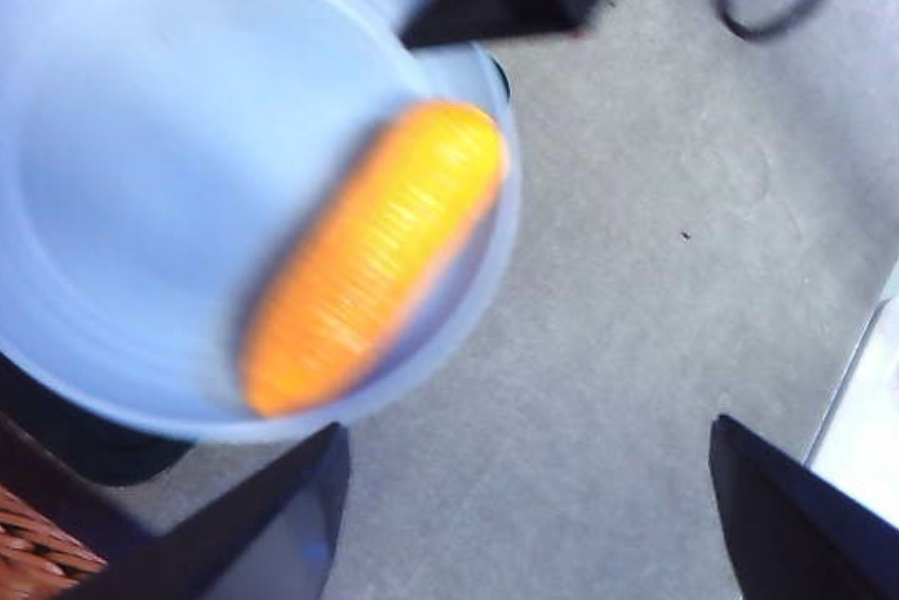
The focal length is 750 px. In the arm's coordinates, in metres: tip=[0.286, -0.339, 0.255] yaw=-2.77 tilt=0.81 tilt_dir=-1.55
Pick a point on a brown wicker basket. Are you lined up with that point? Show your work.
Brown wicker basket: pixel (34, 560)
Spot straight below the gripper: (358, 524)
Error right in the image ≈ -0.106 m
Error up in the image ≈ -0.015 m
Image right, in the arm's axes = (cos(yaw), sin(yaw)) = (cos(-2.77), sin(-2.77)) = (-0.932, -0.363)
Image up, in the arm's axes = (-sin(yaw), cos(yaw)) = (0.363, -0.932)
Move = error right · image right + error up · image up = -0.106 · (-0.932, -0.363) + (-0.015) · (0.363, -0.932) = (0.093, 0.052) m
Goal = tip + move = (0.286, -0.339) + (0.093, 0.052) = (0.379, -0.287) m
Distance to move = √(0.093² + 0.052²) = 0.107 m
Lined up (within 0.02 m)? 0.107 ≥ 0.02, so no
